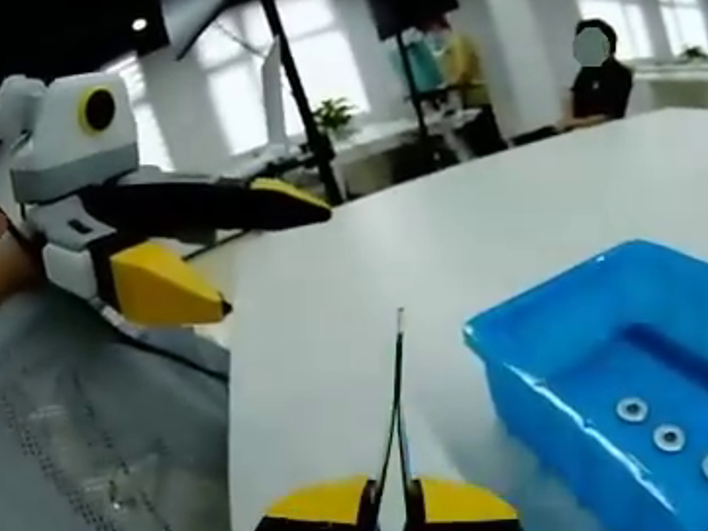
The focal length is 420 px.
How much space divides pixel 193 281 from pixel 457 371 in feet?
0.549

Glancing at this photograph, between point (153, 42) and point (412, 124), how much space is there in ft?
10.186

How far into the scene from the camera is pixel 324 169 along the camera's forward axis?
962 mm

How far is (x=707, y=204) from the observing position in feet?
1.008

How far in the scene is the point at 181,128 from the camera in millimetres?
3871

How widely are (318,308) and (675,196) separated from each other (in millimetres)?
402

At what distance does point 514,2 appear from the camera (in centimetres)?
325.0

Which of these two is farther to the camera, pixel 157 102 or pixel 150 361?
pixel 157 102

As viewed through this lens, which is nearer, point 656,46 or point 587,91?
point 587,91

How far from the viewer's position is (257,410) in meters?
0.260

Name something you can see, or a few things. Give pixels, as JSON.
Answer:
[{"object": "container", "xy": [540, 365]}]

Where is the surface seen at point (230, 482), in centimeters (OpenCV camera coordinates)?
(-7.1, 12.0, 20.0)

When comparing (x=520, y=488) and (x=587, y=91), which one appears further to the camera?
(x=587, y=91)

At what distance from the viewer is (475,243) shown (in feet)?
1.324

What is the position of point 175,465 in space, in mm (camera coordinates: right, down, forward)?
(-109, 118, 210)

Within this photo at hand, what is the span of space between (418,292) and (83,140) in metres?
0.275

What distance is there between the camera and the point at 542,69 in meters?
3.392

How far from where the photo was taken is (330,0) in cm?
379.1
